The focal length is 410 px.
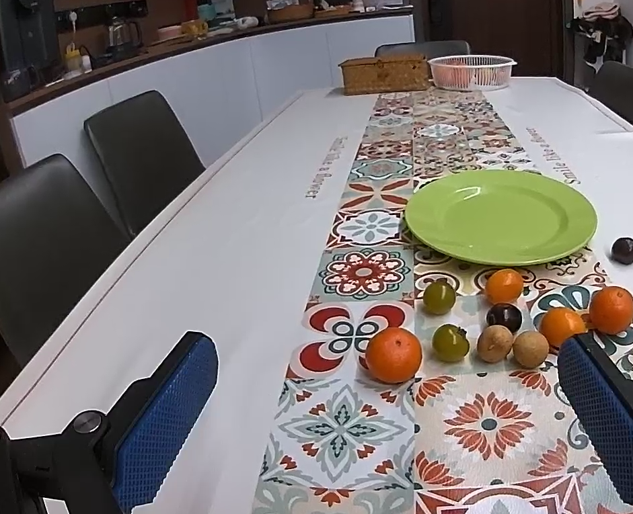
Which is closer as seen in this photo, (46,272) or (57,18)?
(46,272)

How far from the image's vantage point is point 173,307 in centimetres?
42.1

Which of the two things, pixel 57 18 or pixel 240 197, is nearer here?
pixel 240 197

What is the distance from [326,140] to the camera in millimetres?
807

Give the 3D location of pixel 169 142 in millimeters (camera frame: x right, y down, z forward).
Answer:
(-480, -351, 1227)

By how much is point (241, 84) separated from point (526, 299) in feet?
6.332

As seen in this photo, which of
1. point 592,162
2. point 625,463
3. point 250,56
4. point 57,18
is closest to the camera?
point 625,463

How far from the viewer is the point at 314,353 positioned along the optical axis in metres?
0.334

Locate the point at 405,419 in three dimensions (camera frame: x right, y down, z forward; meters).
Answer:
(0.056, 0.112, 0.261)

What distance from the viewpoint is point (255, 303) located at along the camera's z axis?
40.3cm

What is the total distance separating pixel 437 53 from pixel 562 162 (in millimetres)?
963

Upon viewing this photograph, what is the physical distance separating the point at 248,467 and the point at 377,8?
231.7cm

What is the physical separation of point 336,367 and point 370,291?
3.77 inches

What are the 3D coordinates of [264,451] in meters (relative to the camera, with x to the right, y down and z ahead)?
(-0.040, 0.133, 0.261)

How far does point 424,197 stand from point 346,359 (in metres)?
0.249

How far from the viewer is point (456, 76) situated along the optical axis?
3.414ft

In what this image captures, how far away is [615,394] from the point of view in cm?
7.0

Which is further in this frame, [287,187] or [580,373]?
[287,187]

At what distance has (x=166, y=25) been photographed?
6.300ft

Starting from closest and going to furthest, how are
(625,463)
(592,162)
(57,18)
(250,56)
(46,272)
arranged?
(625,463), (592,162), (46,272), (57,18), (250,56)

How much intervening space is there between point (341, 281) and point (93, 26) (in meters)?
1.721

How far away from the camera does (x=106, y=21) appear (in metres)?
1.457

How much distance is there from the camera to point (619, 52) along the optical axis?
62.48 inches
